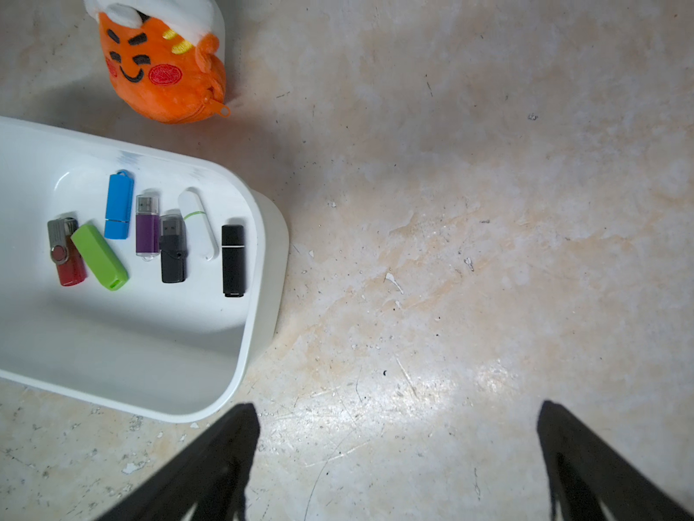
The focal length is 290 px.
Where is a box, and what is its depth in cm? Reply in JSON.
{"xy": [97, 338], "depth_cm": 25.0}
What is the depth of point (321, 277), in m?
0.25
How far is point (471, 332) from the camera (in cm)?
24.4
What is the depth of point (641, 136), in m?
0.23
